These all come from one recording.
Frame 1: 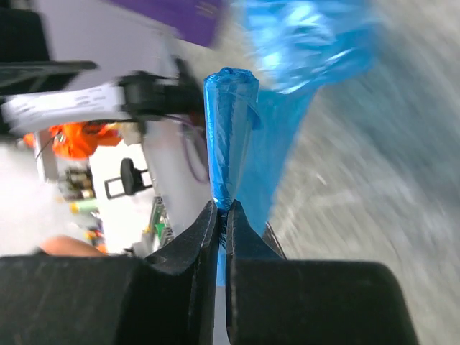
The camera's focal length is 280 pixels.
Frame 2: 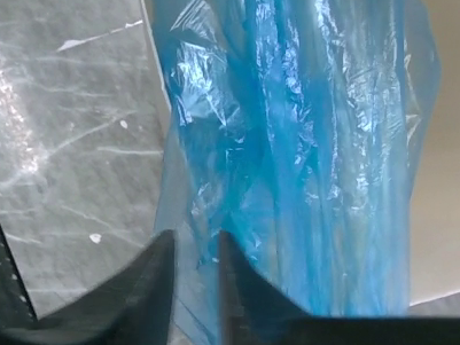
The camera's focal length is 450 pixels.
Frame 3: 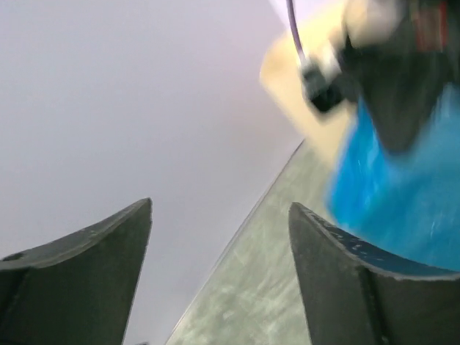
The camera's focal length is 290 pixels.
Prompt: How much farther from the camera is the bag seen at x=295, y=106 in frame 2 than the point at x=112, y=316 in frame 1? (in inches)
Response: 4.8

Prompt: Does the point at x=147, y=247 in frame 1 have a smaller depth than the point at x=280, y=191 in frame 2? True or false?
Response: false

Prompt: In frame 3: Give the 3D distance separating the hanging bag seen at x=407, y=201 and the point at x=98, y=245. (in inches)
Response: 6.9

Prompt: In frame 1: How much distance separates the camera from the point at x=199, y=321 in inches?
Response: 2.5

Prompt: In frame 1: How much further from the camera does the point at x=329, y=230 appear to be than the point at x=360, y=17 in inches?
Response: 2.7

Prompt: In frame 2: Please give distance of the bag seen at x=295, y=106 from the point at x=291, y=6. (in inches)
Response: 1.3

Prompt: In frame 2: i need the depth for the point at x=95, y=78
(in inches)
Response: 16.2

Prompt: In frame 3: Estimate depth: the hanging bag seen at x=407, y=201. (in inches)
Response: 7.0

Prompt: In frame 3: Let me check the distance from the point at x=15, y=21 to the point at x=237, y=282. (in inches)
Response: 23.6

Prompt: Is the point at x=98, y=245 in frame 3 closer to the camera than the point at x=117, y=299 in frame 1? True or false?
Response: false

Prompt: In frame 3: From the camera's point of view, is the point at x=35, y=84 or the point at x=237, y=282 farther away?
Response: point at x=237, y=282

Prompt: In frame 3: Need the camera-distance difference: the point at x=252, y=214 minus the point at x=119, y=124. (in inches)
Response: 6.0

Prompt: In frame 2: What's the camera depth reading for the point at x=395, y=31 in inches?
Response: 6.2

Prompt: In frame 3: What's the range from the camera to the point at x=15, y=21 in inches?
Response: 17.8

